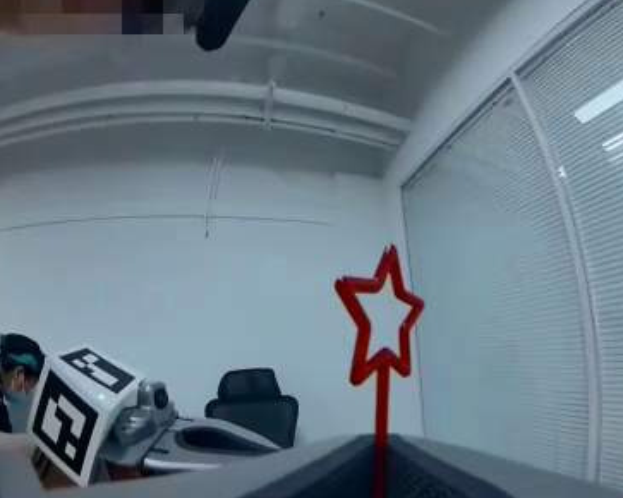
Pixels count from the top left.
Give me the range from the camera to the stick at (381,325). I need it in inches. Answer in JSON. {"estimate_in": 64.5}
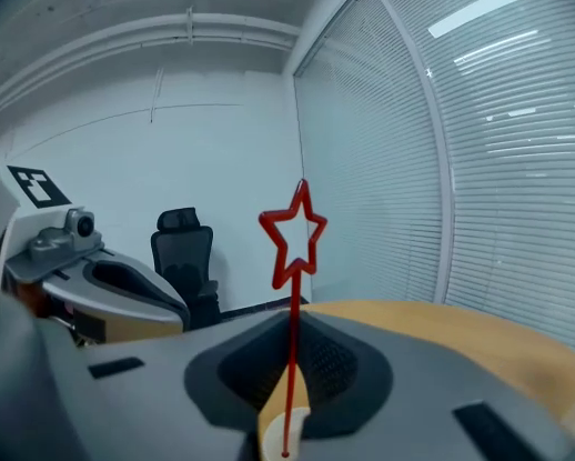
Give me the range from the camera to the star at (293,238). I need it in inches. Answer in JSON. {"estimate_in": 59.4}
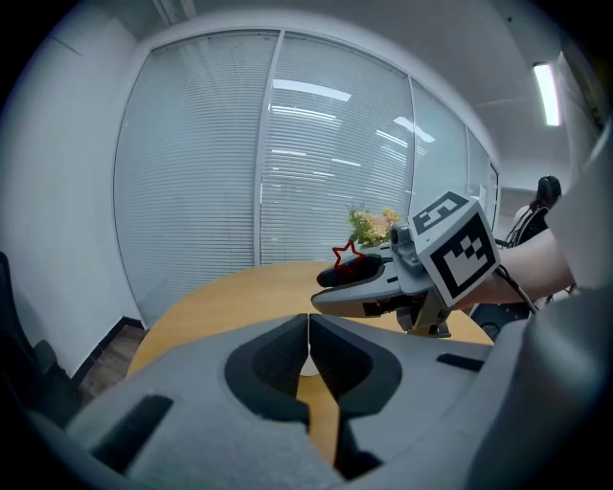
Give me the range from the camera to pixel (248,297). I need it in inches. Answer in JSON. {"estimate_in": 15.9}
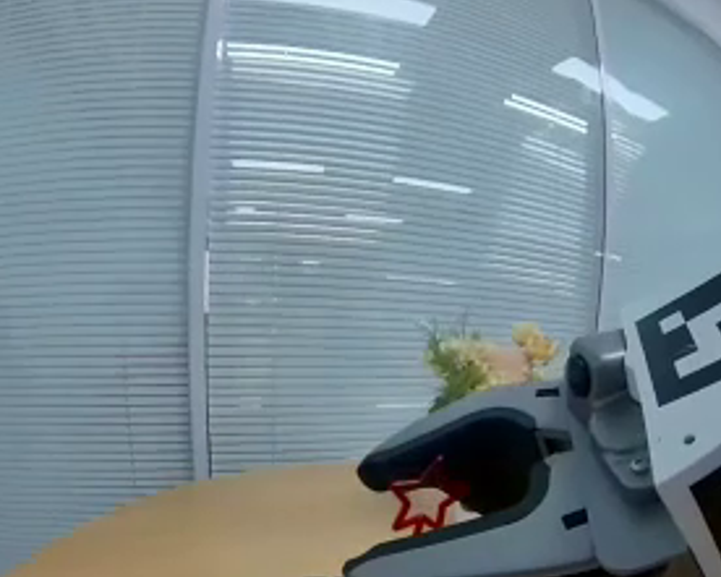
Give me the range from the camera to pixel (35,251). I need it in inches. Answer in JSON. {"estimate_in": 27.8}
